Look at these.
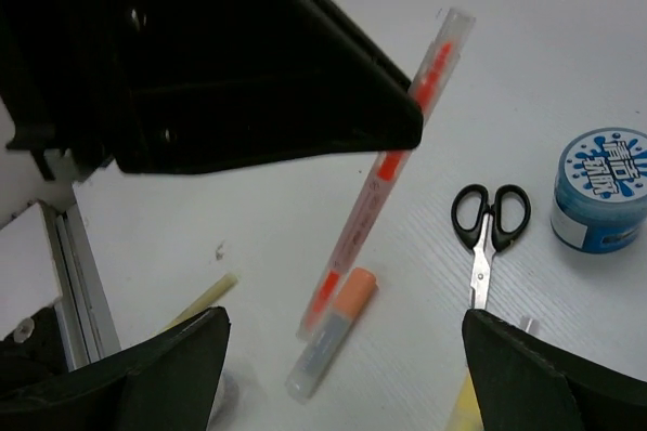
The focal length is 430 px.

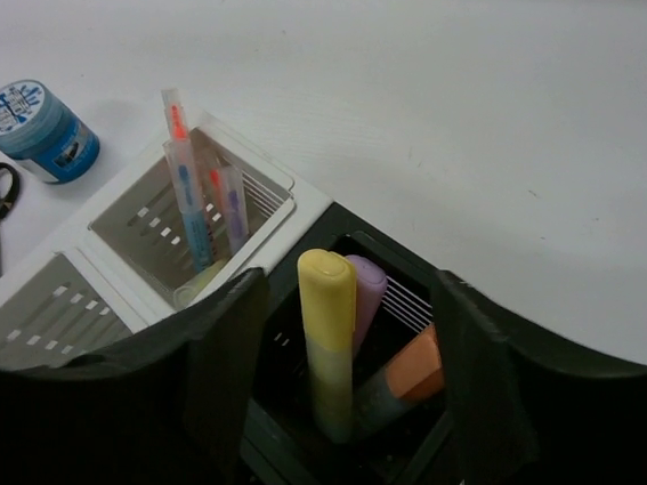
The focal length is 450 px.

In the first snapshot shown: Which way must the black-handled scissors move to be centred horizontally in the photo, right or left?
left

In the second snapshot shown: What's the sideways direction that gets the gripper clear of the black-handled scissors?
right

